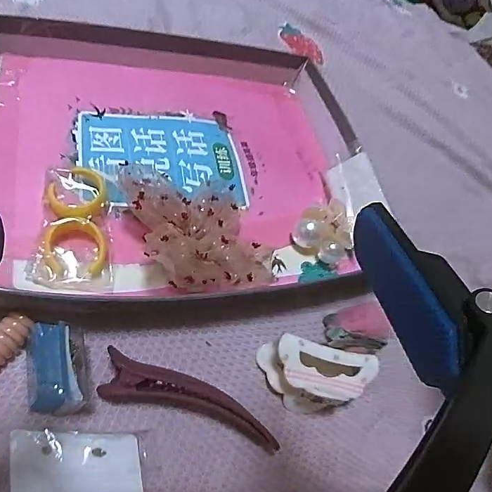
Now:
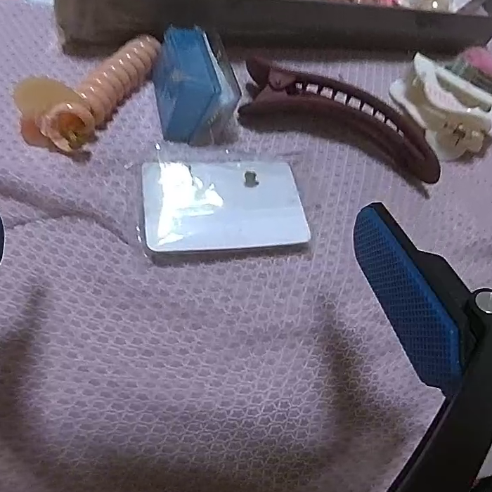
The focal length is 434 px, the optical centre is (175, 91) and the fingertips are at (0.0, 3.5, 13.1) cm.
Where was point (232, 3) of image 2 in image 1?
[95, 303]
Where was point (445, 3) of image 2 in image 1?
[344, 246]
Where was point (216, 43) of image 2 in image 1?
[76, 341]
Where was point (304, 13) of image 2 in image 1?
[170, 304]
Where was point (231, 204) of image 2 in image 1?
[80, 471]
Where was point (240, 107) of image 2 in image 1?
[98, 388]
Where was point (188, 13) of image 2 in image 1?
[54, 308]
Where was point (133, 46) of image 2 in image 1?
[7, 326]
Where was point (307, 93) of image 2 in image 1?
[156, 390]
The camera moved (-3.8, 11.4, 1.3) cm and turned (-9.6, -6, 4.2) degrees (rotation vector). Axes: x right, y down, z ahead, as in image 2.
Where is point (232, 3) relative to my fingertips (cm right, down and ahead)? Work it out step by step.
Same point in image 1: (95, 303)
Lens distortion: too large to triangulate
Depth ≈ 20.0 cm
Right of the camera ≈ 2.7 cm
Down from the camera ≈ -4.2 cm
From the fingertips = (right, down, depth) − fingertips = (2.7, -4.2, 20.0) − (0.0, 3.5, 13.1) = (2.7, -7.7, 6.9) cm
Between the fingers? no
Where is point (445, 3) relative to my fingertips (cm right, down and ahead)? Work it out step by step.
Same point in image 1: (344, 246)
Lens distortion: too large to triangulate
Depth ≈ 26.0 cm
Right of the camera ≈ 19.2 cm
Down from the camera ≈ -6.2 cm
From the fingertips = (right, down, depth) − fingertips = (19.2, -6.2, 26.0) − (0.0, 3.5, 13.1) = (19.2, -9.7, 12.9) cm
Between the fingers? no
